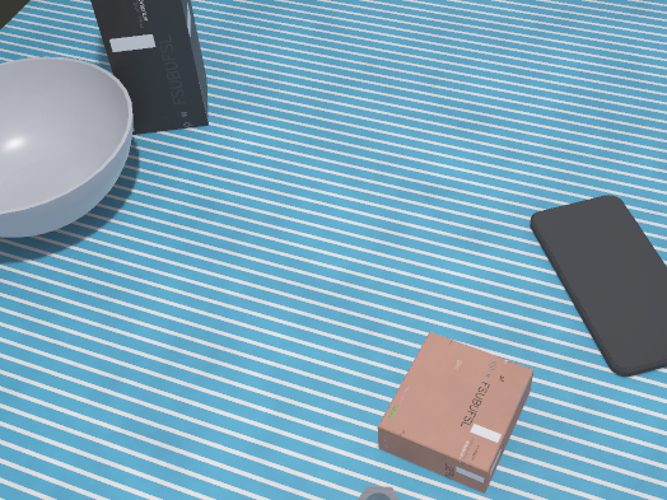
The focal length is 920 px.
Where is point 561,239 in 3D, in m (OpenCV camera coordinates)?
(0.170, -0.007, 0.686)

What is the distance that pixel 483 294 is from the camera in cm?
66.7

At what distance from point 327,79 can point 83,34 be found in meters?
0.260

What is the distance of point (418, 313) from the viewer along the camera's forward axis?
0.659 m

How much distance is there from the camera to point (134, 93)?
0.774 metres

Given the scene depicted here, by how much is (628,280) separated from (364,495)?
9.90 inches

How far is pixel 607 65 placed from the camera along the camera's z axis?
0.829 metres

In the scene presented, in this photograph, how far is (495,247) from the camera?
696 mm

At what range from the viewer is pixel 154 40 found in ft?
2.420

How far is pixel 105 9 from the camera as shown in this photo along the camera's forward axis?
712 mm

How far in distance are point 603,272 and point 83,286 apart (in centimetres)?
38.6

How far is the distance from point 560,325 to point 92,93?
0.428 m

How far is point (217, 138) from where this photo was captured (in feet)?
2.619

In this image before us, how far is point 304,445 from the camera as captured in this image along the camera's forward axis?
59.3cm

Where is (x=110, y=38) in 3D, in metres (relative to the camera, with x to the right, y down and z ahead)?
(-0.178, -0.168, 0.732)

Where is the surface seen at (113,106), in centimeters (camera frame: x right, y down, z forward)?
(-18.2, -11.9, 76.2)
